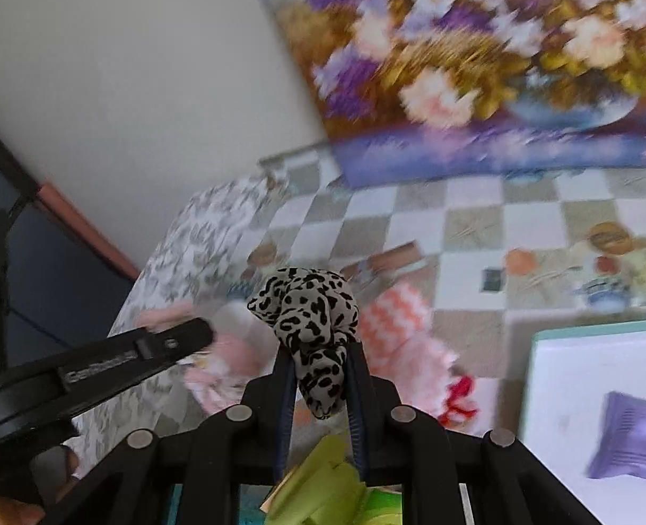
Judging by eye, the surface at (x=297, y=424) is 28 cm from the camera.
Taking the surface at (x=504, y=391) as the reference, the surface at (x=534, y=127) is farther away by 7 cm.
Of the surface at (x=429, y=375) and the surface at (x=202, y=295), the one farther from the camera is the surface at (x=202, y=295).
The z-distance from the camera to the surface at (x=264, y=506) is 19 cm.
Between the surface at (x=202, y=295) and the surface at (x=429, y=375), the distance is 37 cm.
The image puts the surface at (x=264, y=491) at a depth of 25 cm.
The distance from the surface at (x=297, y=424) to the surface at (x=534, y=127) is 39 cm.
